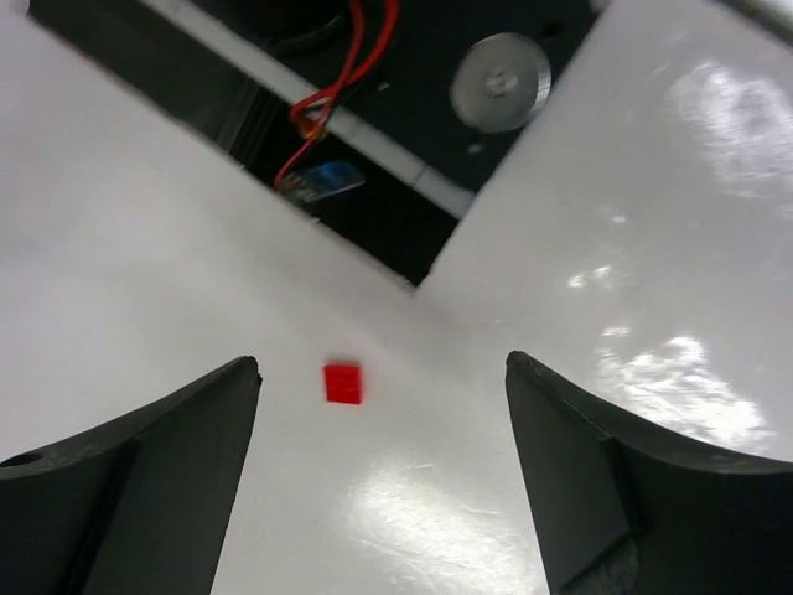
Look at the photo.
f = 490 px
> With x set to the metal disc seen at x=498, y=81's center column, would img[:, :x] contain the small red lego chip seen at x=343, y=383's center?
yes
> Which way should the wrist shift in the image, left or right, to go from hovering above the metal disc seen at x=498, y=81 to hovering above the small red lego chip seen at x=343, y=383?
left
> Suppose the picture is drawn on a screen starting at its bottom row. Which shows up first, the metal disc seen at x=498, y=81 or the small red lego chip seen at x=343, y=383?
the small red lego chip
